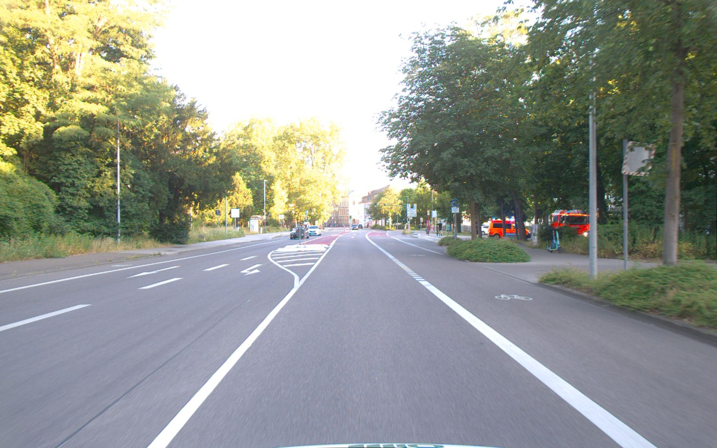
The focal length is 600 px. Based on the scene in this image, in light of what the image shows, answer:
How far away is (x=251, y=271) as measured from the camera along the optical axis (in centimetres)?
1991

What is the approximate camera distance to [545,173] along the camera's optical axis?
3368 centimetres

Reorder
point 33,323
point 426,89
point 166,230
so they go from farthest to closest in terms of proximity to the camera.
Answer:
point 166,230
point 426,89
point 33,323

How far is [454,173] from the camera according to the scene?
96.1ft

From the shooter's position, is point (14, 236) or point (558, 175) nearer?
point (14, 236)

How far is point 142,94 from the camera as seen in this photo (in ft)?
108

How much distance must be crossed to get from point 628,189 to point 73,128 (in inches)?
1090

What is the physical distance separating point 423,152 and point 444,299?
19.2m

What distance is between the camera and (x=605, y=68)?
11.0 metres

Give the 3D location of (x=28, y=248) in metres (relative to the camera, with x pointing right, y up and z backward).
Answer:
(-14.61, -1.17, -26.25)

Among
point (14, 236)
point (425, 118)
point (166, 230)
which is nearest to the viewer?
point (14, 236)

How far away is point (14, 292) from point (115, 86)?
2280 centimetres

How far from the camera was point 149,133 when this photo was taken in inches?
1591

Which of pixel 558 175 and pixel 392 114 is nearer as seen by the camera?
pixel 392 114

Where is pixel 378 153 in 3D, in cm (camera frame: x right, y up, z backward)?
(76, 336, -3180)

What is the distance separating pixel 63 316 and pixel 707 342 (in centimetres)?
1009

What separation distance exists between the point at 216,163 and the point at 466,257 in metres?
24.1

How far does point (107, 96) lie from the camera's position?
33790 millimetres

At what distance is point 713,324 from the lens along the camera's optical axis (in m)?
8.83

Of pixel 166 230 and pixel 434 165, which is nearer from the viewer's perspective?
pixel 434 165

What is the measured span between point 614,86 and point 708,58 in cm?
181

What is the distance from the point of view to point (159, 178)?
4193 centimetres

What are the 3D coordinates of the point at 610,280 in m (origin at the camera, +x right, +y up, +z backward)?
(5.12, -1.20, -12.53)
